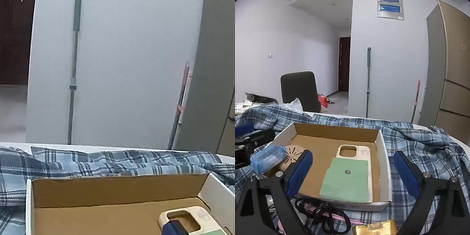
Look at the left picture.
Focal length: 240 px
how far away is point 51,129 from point 44,52
Answer in meters.
Answer: The vector from point 44,52 to point 51,129 has a length of 0.46 m.
Please tell me the depth of point 135,35 as seen from the camera. Answer in meters.
Answer: From the lens, point 135,35 is about 1.31 m away.
Depth reading at point 72,155 in meters?
Answer: Point 72,155 lies at roughly 0.36 m from the camera.
Which of point 5,57 and point 44,52 is the camera farther from?
Answer: Between point 5,57 and point 44,52, the object deeper in the scene is point 5,57.
I'd like to know which is nearer the camera: point 106,221 or point 51,129.
Answer: Between point 106,221 and point 51,129, the one more in the foreground is point 106,221.
Point 215,111 is how far from the camera in meters?
Answer: The estimated depth of point 215,111 from the camera is 1.15 m.
